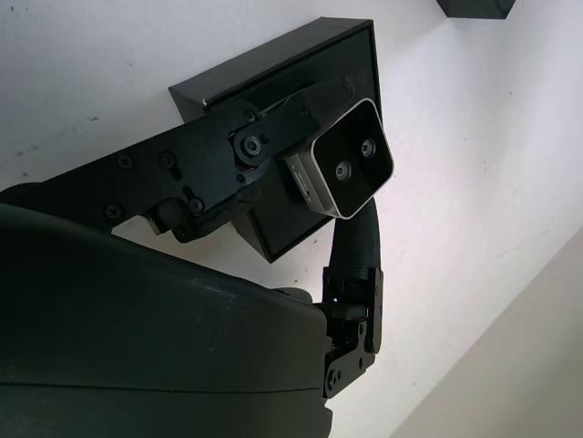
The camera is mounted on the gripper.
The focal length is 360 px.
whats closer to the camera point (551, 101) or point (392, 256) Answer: point (392, 256)
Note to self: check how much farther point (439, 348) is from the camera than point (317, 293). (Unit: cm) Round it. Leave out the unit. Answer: 23
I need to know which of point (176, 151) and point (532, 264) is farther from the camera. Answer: point (532, 264)
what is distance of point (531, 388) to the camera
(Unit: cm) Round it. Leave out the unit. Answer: 74
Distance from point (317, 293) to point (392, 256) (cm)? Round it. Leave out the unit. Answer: 9
